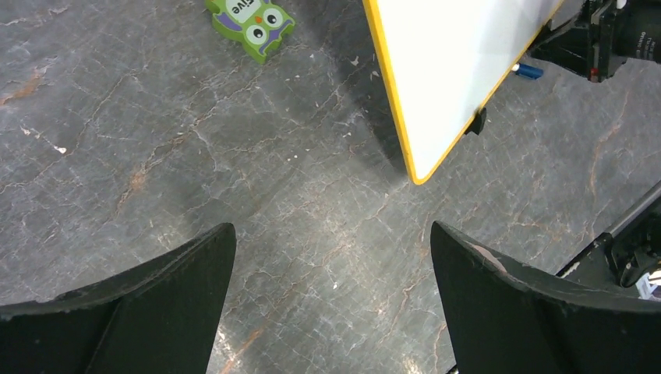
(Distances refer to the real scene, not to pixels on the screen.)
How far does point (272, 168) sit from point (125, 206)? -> 12.4 cm
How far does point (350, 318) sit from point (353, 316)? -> 0.4 cm
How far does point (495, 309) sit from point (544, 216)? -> 41.5 cm
